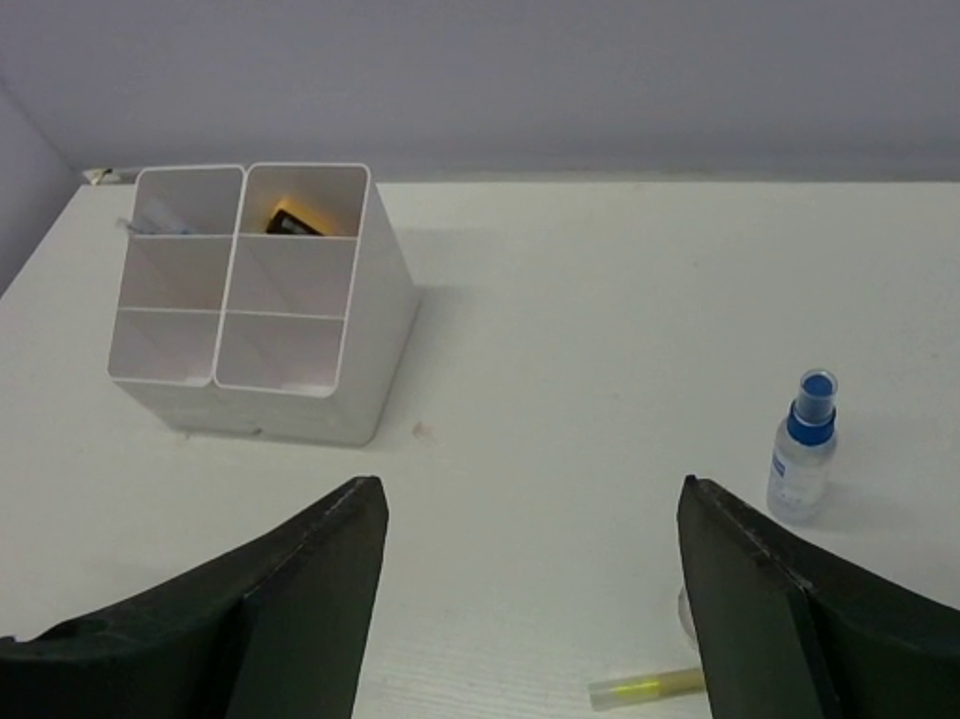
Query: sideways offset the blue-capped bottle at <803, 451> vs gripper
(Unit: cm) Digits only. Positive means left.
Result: -14.0
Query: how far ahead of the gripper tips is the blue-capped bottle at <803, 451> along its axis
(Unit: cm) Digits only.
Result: 14.4
